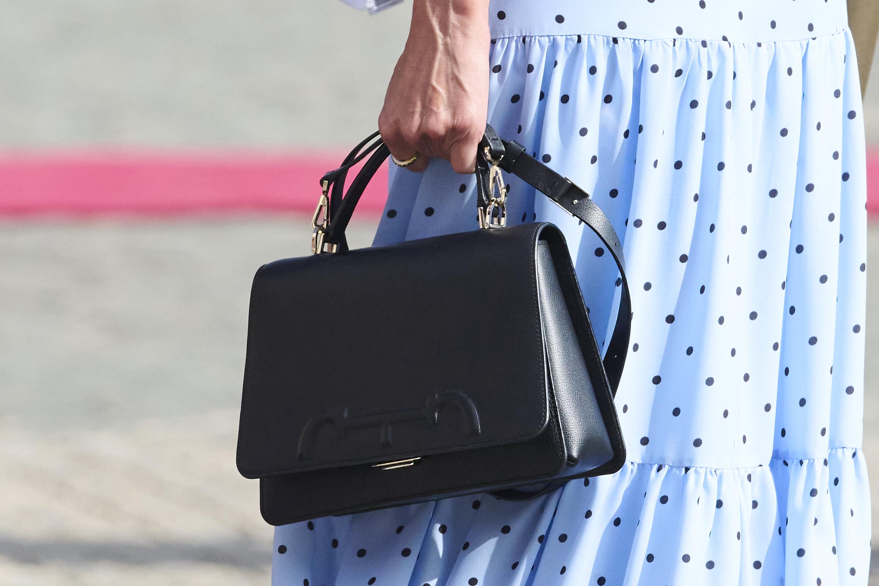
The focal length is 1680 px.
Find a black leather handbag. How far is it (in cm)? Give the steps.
Location: (431, 358)
Edges: (241, 428), (624, 281)
Span in the image = √((624 - 241)² + (428 - 281)²) = 410 px
Physical span ≈ 31.0 cm
Distance = focal length · physical span / span in the image = 1680 · 31.0 / 410 = 127.0 cm
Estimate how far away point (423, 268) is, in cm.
127.5
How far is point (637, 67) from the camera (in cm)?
132.9
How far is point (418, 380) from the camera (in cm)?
125.5
